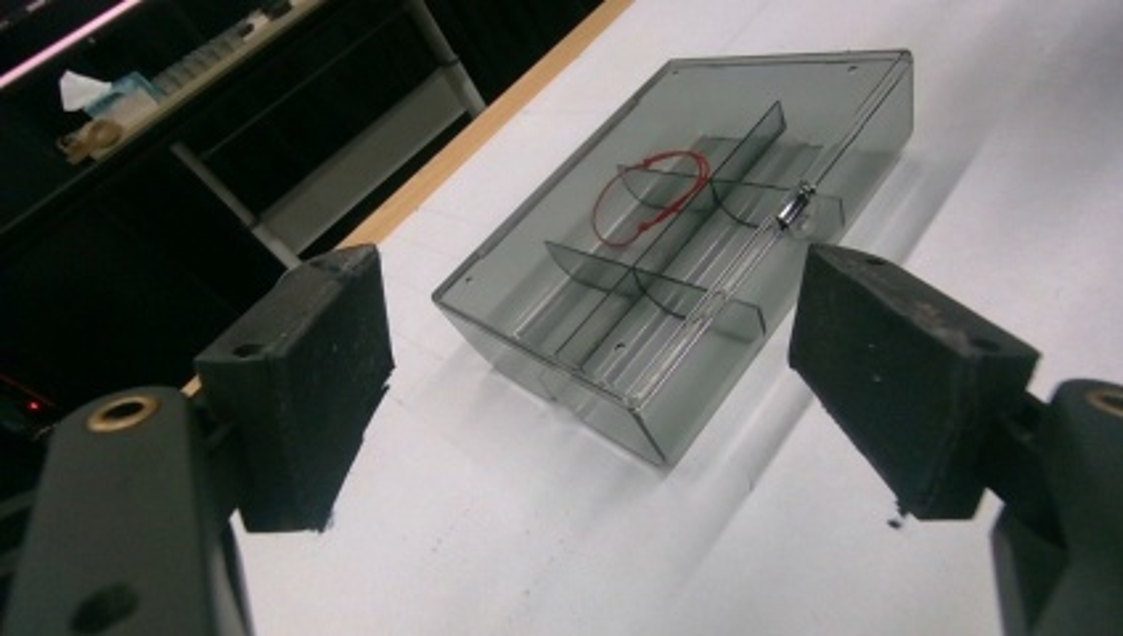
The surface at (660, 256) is 1.6 centimetres above the tabletop.
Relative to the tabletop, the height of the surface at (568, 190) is 3.6 centimetres.
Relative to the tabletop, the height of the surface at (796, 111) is 2.2 centimetres.
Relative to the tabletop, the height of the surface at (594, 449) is 0.0 centimetres.
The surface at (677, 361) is 4.5 centimetres above the tabletop.
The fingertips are 11.2 centimetres off the tabletop.
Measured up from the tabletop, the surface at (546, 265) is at 1.5 centimetres.
